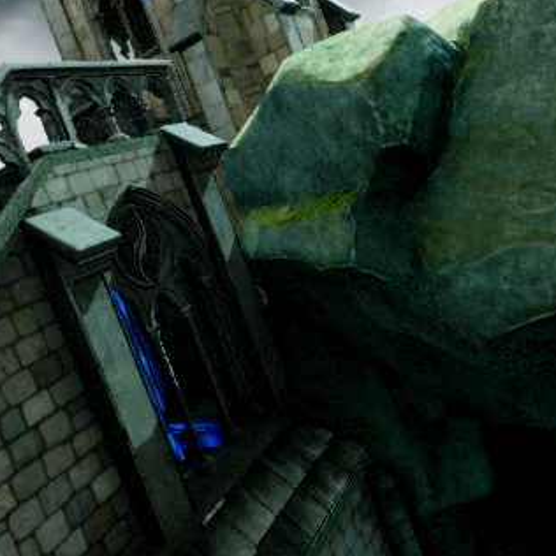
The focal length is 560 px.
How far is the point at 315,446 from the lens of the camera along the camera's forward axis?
1014cm

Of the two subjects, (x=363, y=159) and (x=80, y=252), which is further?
(x=80, y=252)

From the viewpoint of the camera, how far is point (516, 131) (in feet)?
15.5

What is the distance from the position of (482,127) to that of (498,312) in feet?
5.36

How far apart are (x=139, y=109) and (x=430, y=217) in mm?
5723

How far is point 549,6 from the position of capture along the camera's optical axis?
172 inches

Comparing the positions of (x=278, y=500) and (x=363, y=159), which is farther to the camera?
(x=278, y=500)

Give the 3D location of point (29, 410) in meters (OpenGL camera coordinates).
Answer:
(-2.95, -1.54, -6.67)

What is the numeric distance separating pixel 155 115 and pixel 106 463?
31.1 ft

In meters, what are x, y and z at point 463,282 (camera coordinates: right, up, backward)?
(1.67, -0.01, -5.28)

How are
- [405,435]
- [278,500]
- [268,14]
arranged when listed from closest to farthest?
[278,500] < [405,435] < [268,14]

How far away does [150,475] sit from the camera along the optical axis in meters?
7.47

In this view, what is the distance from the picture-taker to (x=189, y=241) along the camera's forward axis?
9603mm

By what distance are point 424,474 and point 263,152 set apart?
699cm

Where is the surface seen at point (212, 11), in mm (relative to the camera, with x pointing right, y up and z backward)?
(-1582, 6359, -12711)

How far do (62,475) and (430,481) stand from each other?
6.76 metres

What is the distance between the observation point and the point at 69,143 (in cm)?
770

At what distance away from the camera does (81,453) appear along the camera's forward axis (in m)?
7.18

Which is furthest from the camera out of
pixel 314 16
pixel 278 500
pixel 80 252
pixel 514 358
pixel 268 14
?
pixel 314 16

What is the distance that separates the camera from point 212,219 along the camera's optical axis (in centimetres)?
963

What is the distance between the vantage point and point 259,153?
6932 mm

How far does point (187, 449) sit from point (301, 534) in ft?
13.1

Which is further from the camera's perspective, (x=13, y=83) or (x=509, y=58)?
(x=13, y=83)
